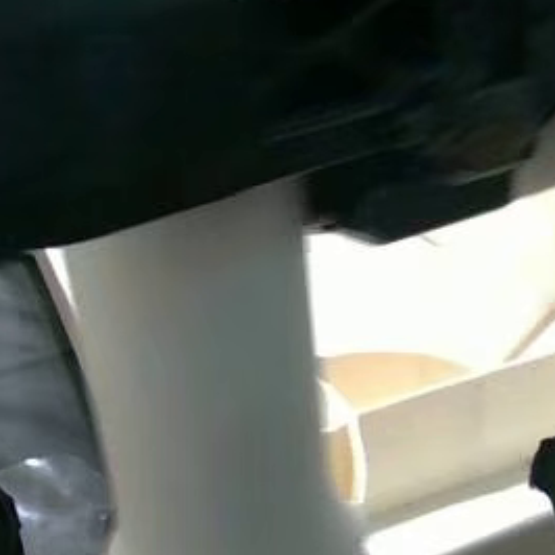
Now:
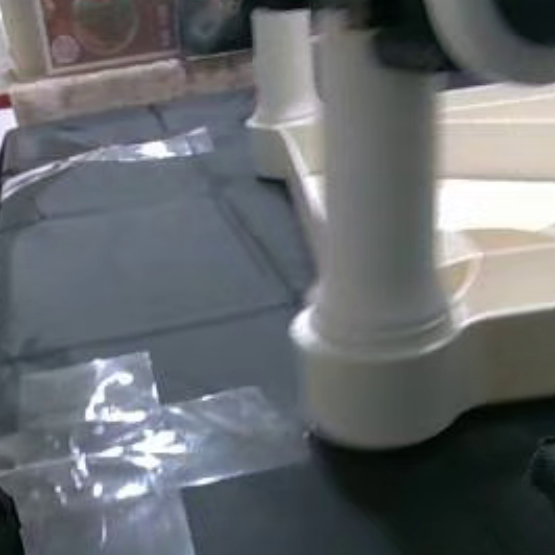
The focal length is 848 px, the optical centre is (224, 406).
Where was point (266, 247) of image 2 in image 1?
hidden
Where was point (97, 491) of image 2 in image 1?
out of view
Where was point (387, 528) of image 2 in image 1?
out of view
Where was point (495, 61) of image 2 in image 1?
moved
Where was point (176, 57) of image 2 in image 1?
hidden
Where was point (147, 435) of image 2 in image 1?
out of view
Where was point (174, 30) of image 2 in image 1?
hidden
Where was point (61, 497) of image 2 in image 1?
out of view
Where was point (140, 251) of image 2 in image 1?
out of view
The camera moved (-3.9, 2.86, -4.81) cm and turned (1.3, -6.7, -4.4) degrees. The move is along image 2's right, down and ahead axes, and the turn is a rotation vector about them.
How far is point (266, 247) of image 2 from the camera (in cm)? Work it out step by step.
Match in image 1: hidden, so can't triangulate
Depth by eye ≈ 46.7 cm
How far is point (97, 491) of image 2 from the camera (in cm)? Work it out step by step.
Match in image 1: out of view, so can't triangulate
Depth by eye ≈ 29.5 cm
